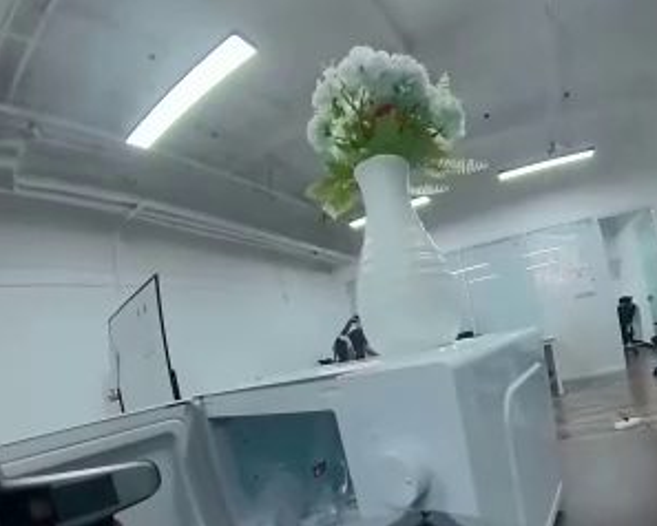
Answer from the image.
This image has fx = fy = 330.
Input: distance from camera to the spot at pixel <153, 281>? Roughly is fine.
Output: 208 cm
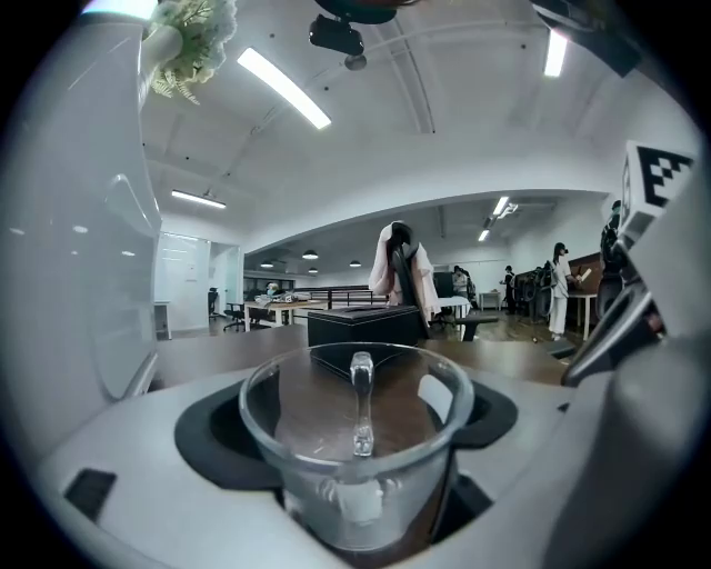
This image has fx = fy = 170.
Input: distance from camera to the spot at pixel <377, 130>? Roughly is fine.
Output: 224 cm
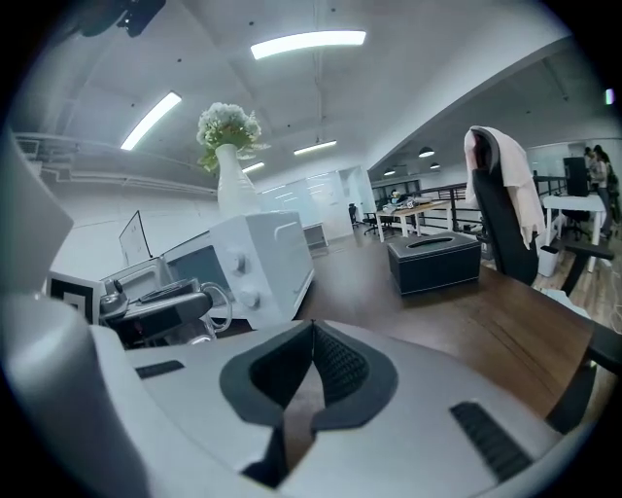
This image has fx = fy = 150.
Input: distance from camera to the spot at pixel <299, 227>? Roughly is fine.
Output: 50 cm
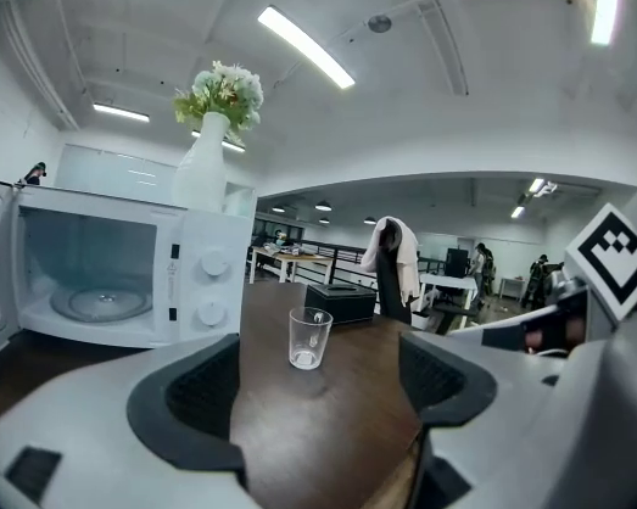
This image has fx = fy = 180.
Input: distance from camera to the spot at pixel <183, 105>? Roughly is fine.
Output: 26 cm
